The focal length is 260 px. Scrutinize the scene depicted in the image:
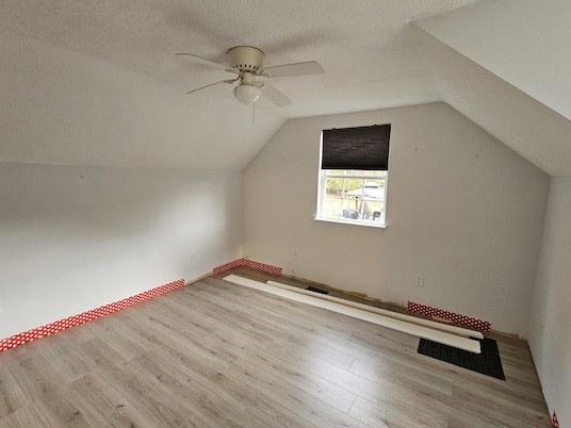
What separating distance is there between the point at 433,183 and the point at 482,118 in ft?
2.79

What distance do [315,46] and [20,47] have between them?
1.70 meters

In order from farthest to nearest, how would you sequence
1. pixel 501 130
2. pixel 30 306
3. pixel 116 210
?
pixel 116 210 > pixel 30 306 > pixel 501 130

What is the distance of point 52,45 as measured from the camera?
1.49 m

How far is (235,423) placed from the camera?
66.3 inches

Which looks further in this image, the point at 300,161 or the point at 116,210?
the point at 300,161

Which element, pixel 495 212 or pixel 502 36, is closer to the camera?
pixel 502 36

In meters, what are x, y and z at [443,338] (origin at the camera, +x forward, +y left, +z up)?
(2.57, -1.49, -1.16)

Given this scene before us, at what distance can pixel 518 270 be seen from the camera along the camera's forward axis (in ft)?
8.31

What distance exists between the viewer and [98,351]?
229cm

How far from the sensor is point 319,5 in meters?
1.20

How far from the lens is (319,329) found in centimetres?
270

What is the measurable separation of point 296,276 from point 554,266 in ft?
8.97

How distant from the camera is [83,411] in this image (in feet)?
5.68

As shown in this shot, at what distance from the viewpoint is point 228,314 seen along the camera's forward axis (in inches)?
116

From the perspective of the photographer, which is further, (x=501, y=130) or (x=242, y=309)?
(x=242, y=309)

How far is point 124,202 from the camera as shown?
300 cm

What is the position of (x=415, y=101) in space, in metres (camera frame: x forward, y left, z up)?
(2.70, -1.35, 1.18)

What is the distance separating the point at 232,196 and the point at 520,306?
371 centimetres

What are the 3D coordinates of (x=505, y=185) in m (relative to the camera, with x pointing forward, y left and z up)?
(2.49, -2.06, 0.27)

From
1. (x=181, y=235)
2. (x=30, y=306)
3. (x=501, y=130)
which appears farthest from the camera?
(x=181, y=235)

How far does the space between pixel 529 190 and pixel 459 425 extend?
2028mm

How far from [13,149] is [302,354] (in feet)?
9.58
